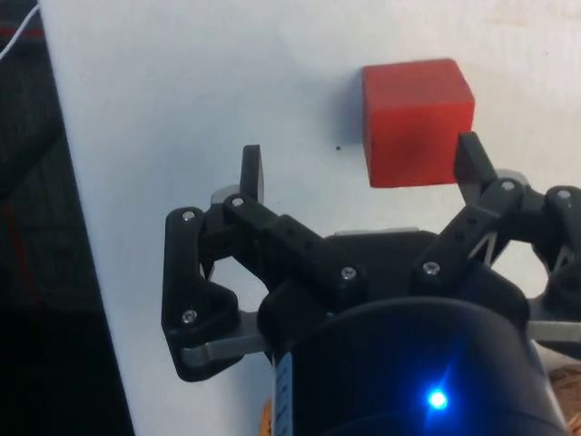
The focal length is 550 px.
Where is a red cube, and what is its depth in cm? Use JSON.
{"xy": [418, 104], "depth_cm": 26.1}
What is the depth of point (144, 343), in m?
0.449
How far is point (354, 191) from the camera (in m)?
0.352
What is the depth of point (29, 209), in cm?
138.7
